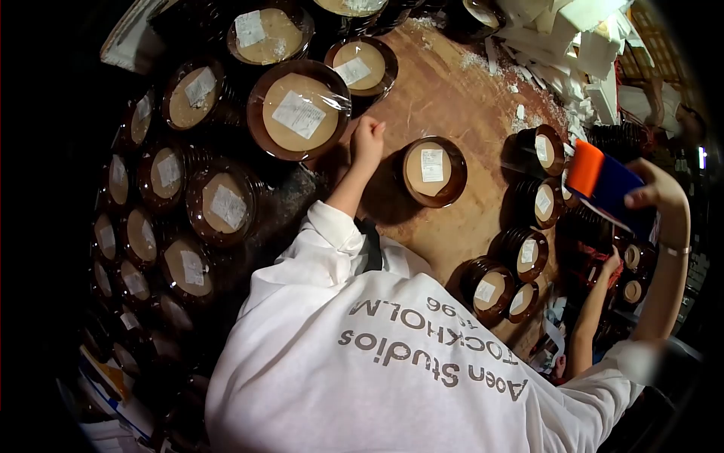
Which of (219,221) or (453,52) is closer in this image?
(219,221)

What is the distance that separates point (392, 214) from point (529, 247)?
0.420m

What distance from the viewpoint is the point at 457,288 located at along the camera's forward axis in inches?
24.22

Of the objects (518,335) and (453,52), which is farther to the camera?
(518,335)

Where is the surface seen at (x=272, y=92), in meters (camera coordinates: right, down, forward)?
(-0.141, -0.189, 0.260)

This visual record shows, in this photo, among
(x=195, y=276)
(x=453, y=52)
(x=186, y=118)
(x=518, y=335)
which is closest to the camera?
(x=186, y=118)

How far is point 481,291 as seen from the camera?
0.564 meters

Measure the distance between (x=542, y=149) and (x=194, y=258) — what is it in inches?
34.60

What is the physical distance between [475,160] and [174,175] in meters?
0.714

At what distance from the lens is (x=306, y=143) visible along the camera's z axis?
1.037ft

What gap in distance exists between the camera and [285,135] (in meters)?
0.301

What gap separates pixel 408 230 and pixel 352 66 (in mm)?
415

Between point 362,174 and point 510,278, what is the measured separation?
1.587 ft

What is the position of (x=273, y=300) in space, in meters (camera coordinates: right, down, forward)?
(-0.093, 0.067, 0.194)

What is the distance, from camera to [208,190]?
31.7 centimetres

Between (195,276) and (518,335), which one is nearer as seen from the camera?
(195,276)

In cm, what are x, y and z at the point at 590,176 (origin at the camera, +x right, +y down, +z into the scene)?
(22.9, -5.5, 15.8)

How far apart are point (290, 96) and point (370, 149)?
164 mm

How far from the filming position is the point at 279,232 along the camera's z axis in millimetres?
517

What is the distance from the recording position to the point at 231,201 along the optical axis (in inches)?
13.12

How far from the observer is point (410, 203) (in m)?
0.575

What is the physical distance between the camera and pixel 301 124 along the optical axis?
311mm

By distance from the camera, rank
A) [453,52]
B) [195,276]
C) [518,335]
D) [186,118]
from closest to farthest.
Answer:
[186,118], [195,276], [453,52], [518,335]
